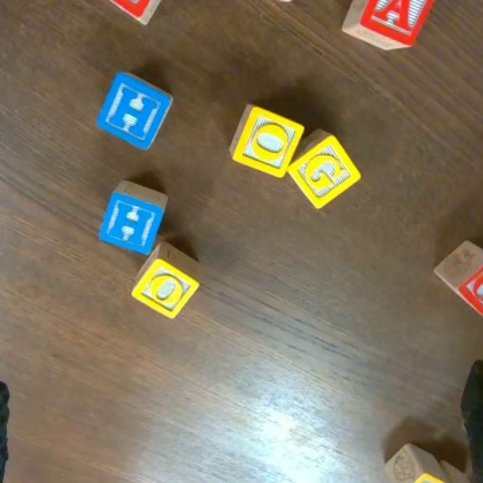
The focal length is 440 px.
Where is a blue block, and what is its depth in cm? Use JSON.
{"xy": [133, 215], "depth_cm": 24.4}
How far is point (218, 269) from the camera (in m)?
0.291
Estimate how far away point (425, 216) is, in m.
0.284
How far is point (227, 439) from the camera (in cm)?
34.4
